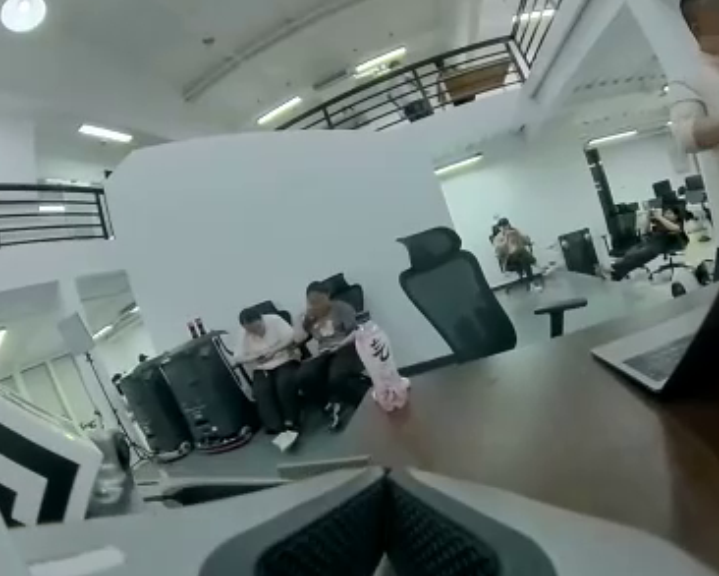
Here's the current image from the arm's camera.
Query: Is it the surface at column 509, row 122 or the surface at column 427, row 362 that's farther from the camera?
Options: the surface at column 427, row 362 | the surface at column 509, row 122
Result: the surface at column 509, row 122
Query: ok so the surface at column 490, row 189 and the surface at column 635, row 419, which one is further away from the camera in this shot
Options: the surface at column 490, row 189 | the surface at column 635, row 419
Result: the surface at column 490, row 189
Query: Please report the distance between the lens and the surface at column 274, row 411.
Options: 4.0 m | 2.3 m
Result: 2.3 m
